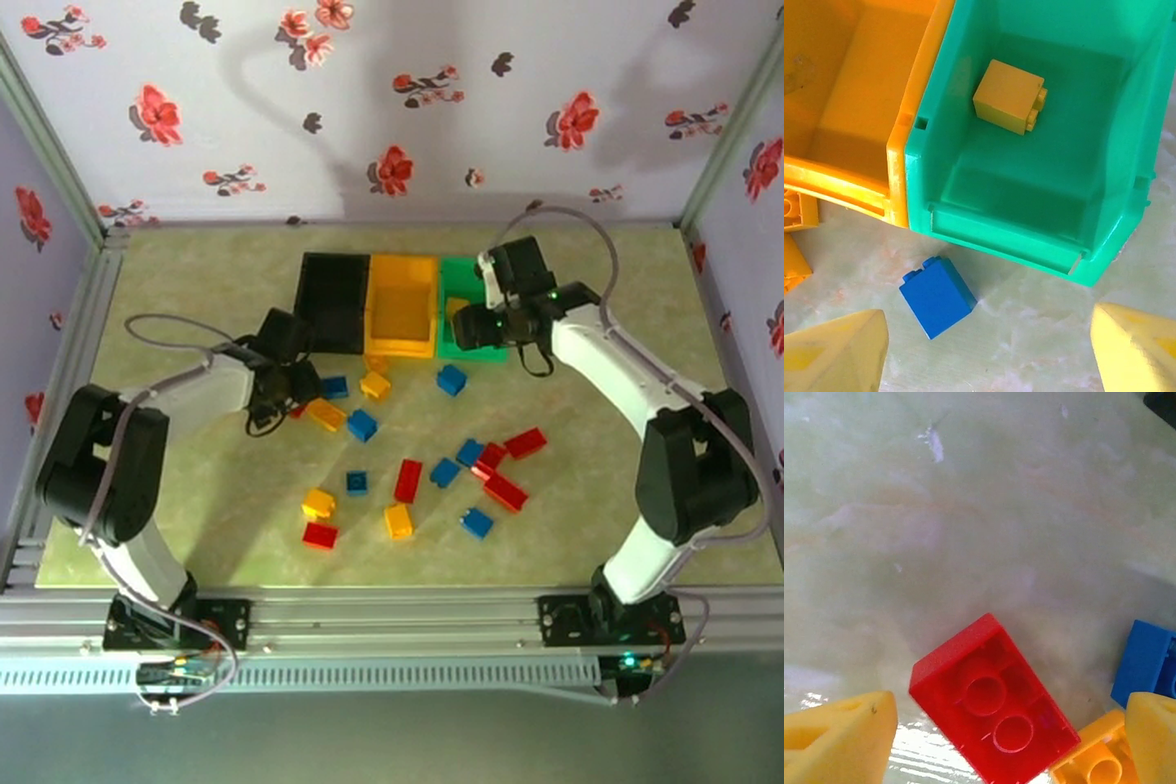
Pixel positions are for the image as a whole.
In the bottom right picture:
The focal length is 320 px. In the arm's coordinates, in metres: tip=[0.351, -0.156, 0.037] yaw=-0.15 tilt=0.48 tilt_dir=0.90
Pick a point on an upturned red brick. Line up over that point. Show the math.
Upturned red brick: pixel (995, 711)
Spot straight below the gripper: (1009, 687)
Gap right in the image ≈ -0.004 m
Gap up in the image ≈ -0.007 m
Image right, in the arm's axes = (cos(yaw), sin(yaw)) = (cos(-0.15), sin(-0.15)) = (0.989, -0.149)
Image up, in the arm's axes = (-sin(yaw), cos(yaw)) = (0.149, 0.989)
Move = gap right · image right + gap up · image up = -0.004 · (0.989, -0.149) + (-0.007) · (0.149, 0.989) = (-0.005, -0.006) m
Target = tip + move = (0.351, -0.156) + (-0.005, -0.006) = (0.346, -0.162) m
Distance to move = √((-0.005)² + (-0.006)²) = 0.008 m
Lined up already (within 0.02 m)? 0.008 < 0.02, so yes
